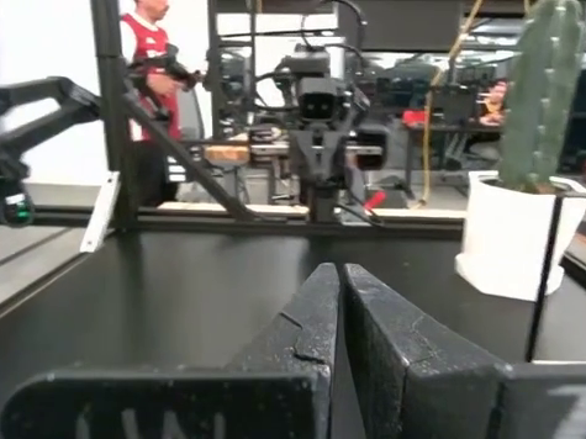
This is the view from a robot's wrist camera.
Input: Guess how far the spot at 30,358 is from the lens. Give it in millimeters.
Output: Its depth is about 394 millimeters.
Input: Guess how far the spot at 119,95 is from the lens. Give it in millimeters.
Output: 707 millimeters or so.
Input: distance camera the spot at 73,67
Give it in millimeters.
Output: It's about 3988 millimeters away.
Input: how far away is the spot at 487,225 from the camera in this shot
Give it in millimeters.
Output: 490 millimeters from the camera.
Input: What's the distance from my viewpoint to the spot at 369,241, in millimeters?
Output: Estimated at 710 millimeters.
